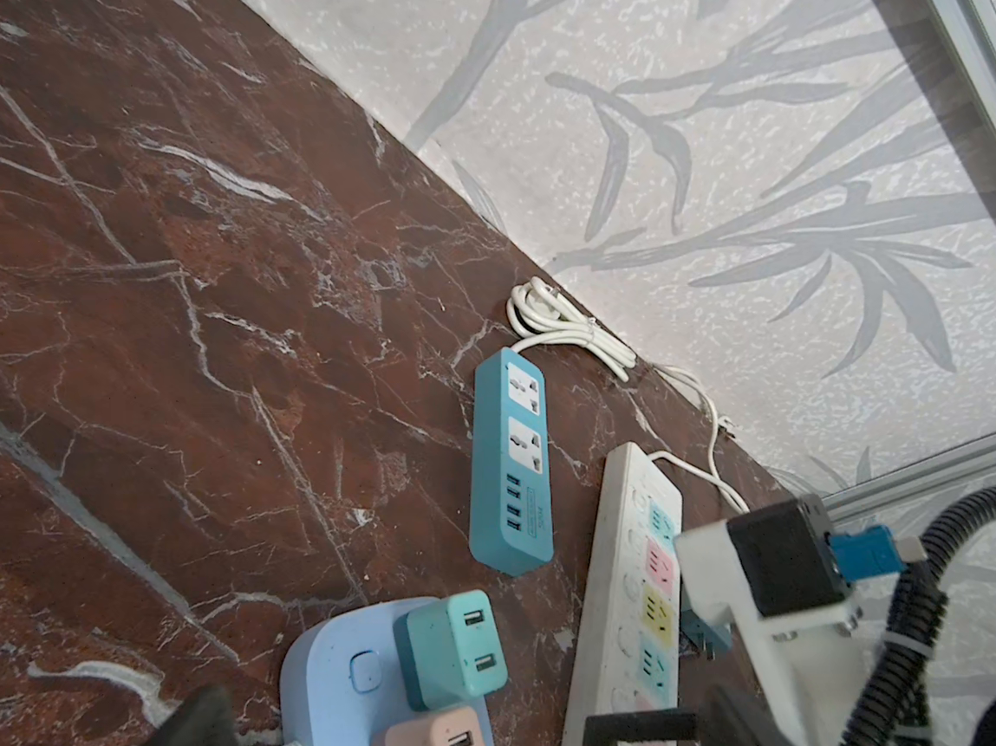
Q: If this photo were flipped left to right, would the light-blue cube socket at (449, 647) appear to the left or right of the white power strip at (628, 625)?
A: right
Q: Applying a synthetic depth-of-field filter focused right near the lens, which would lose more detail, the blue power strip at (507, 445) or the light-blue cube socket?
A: the blue power strip
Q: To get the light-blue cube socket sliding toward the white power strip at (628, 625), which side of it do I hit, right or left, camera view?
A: left
